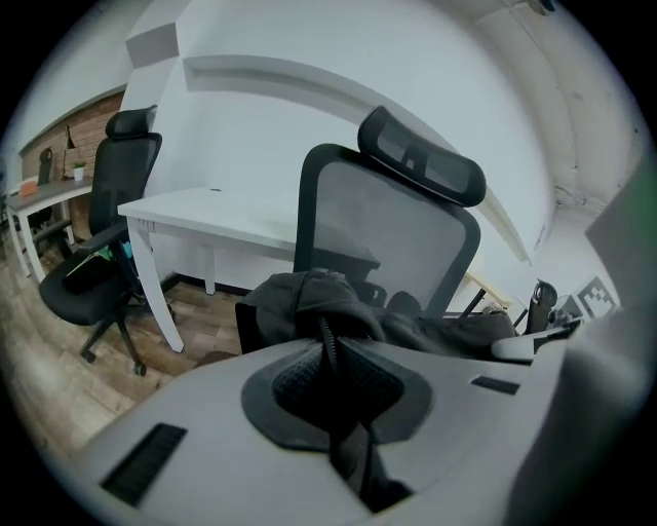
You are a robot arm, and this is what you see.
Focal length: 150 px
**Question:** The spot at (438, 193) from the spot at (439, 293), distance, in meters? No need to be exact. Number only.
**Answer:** 0.29

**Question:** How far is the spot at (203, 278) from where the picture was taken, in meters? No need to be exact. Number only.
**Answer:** 0.94

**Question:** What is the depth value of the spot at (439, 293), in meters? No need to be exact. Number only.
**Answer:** 0.41

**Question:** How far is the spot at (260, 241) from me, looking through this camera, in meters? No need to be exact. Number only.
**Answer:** 0.34

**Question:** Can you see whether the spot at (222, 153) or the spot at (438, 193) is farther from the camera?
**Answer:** spot at (222, 153)

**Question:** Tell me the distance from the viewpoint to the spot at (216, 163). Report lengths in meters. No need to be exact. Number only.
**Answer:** 0.64

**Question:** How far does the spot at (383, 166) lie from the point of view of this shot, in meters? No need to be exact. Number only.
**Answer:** 0.30

